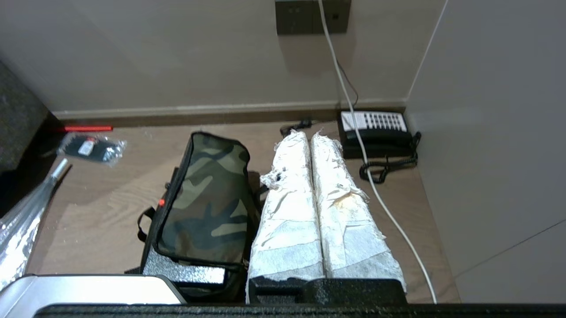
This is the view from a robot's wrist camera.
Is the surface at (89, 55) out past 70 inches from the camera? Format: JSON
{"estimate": false}
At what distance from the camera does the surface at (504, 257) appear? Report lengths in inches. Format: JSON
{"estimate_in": 19.8}
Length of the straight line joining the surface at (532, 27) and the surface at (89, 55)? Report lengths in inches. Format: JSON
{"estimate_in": 37.9}
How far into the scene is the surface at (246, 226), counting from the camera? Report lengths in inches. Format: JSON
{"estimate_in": 24.5}
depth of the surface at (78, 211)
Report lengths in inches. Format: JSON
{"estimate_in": 31.9}
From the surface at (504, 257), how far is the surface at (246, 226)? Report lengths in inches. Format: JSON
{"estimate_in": 19.2}
